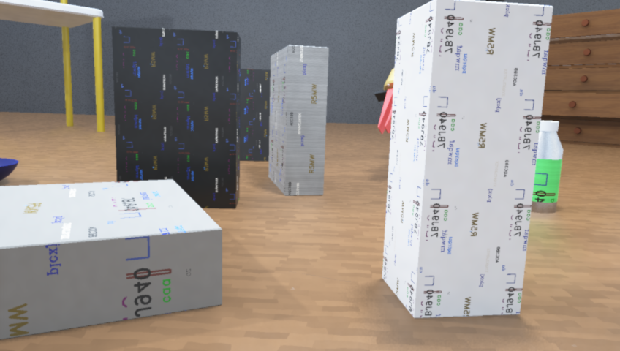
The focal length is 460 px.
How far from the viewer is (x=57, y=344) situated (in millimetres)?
260

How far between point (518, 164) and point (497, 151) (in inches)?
0.67

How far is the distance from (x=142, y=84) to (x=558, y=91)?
193.8 centimetres

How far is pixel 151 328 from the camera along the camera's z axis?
11.07 inches

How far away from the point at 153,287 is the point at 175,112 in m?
0.32

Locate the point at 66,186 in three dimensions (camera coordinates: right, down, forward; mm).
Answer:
(-225, 10, 429)

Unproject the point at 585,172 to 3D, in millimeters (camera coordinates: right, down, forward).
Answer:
(637, -8, 1074)

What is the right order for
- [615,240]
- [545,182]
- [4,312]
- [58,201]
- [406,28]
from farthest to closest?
[545,182] → [615,240] → [58,201] → [406,28] → [4,312]

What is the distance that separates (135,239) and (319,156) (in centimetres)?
43.1

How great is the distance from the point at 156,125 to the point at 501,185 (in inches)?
16.64

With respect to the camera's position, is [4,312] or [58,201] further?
[58,201]

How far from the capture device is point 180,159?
1.911 ft

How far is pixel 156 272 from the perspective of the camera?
29.3 cm

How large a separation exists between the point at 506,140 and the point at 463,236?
0.07 meters

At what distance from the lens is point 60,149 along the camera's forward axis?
1182 mm

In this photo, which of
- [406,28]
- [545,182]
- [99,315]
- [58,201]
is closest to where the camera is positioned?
[99,315]

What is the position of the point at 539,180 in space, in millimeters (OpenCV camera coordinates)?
(311, 6, 627)

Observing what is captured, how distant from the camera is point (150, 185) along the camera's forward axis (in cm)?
44.9

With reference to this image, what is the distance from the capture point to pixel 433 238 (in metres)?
0.30

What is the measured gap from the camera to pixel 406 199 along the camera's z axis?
1.056ft

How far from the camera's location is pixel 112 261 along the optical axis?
28.1 cm

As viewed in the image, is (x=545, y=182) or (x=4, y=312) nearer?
(x=4, y=312)
